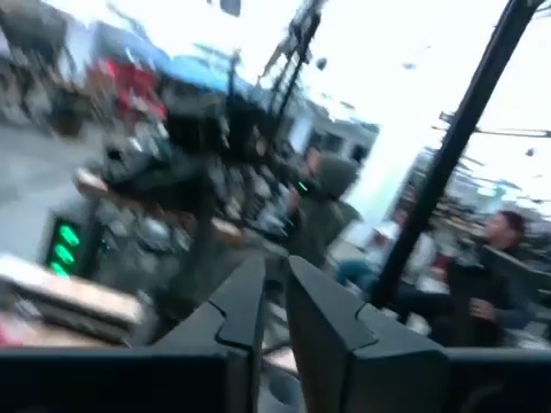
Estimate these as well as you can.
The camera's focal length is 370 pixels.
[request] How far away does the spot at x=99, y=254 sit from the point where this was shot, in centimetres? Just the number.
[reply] 223.3
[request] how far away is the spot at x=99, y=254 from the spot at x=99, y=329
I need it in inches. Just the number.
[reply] 67.1
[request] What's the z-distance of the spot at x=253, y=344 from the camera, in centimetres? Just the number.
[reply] 6.1
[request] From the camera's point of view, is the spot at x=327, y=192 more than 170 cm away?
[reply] Yes.
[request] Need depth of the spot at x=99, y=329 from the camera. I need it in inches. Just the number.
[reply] 27.7
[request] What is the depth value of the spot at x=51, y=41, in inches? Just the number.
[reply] 187.4
